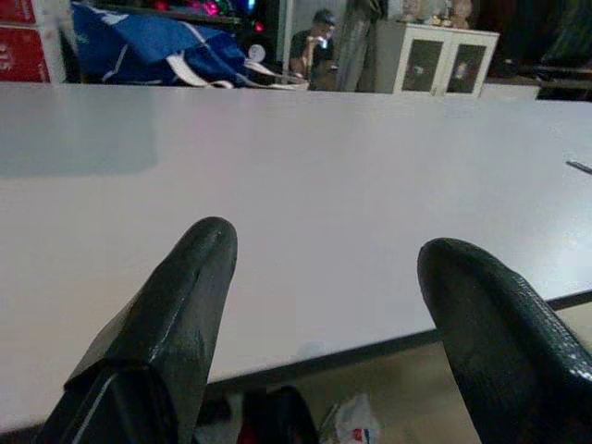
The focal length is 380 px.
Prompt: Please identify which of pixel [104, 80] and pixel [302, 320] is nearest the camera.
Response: pixel [302, 320]

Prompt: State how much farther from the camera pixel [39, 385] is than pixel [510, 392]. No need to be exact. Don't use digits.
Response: eleven centimetres

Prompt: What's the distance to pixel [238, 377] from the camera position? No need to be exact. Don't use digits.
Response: nineteen centimetres

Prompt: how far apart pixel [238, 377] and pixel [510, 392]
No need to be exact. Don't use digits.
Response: fifteen centimetres

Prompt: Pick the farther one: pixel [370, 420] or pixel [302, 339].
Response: pixel [370, 420]

